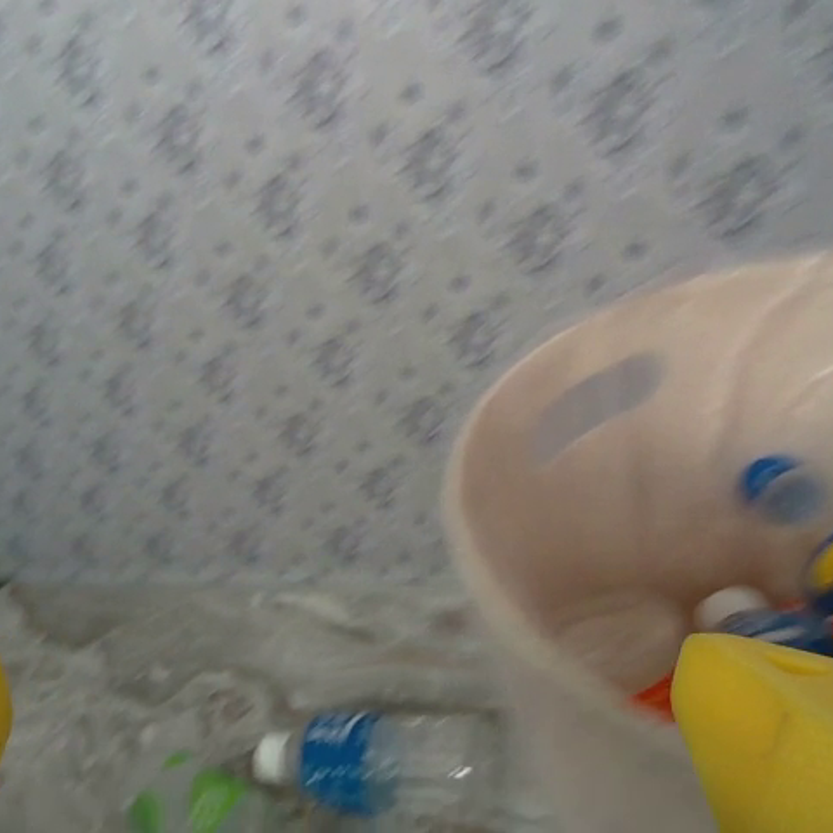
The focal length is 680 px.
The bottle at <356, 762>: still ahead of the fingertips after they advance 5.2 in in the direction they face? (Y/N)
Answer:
Y.
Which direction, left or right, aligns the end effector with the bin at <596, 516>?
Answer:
Right, I think.
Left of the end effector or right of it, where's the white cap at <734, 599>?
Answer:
Right.
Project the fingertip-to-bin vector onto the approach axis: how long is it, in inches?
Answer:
Looks like 8.3 in.
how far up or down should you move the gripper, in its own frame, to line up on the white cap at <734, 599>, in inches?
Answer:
The gripper should go 5.6 in down.
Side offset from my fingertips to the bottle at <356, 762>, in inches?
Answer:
My estimate is 0.6 in to the right.
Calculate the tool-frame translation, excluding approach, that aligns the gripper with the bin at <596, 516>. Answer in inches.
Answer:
The gripper should go 5.1 in to the right and 4.5 in down.
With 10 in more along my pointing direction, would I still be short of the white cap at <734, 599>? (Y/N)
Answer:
N.
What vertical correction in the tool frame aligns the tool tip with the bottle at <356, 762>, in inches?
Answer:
Go 12.2 in down.
